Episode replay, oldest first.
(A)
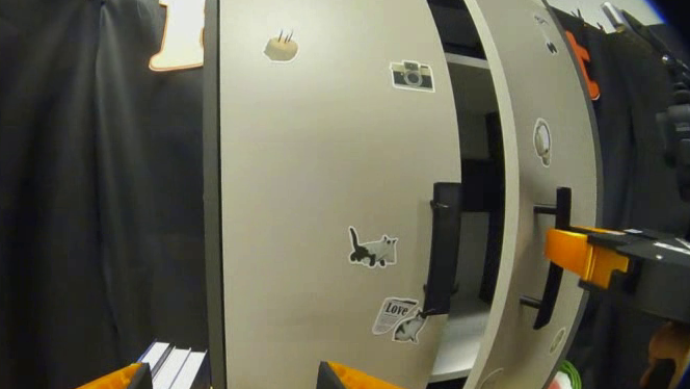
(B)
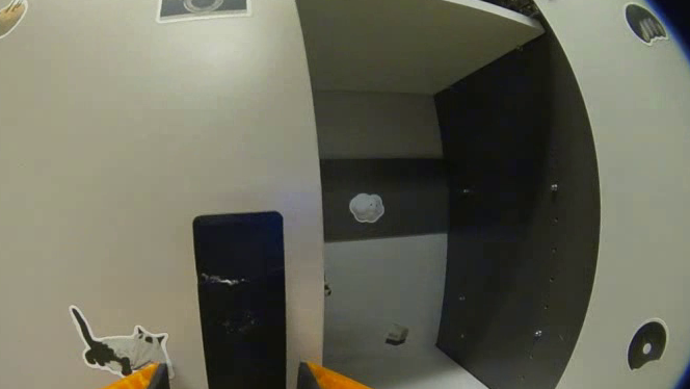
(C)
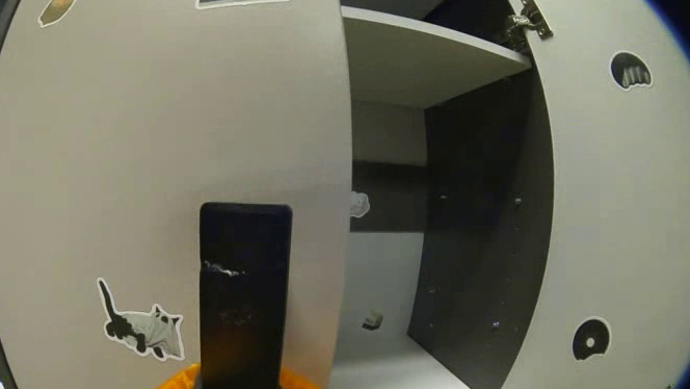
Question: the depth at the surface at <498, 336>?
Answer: ~32.0 cm

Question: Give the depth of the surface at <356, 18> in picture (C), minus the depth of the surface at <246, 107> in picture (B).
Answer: 8.3 cm

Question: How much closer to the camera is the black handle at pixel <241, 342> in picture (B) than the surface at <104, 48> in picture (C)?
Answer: 3.1 cm

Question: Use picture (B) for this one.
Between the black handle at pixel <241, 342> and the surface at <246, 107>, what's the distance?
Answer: ~10.9 cm

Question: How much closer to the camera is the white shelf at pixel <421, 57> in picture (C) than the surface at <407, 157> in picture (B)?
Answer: 13.2 cm

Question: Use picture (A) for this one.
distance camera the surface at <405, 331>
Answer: ~34.6 cm

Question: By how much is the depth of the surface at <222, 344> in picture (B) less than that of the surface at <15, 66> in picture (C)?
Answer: 2.1 cm

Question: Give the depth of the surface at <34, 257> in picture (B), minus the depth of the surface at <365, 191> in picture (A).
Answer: -22.6 cm

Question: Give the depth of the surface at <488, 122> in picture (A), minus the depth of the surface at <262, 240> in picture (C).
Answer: 52.6 cm

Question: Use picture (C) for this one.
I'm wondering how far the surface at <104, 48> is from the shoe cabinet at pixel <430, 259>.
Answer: ~47.7 cm

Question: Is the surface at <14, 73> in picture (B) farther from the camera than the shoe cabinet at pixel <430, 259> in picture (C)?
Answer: nope

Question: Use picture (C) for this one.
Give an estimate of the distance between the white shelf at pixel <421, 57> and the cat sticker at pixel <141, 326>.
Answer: ~33.5 cm

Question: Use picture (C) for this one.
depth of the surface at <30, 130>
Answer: ~12.2 cm

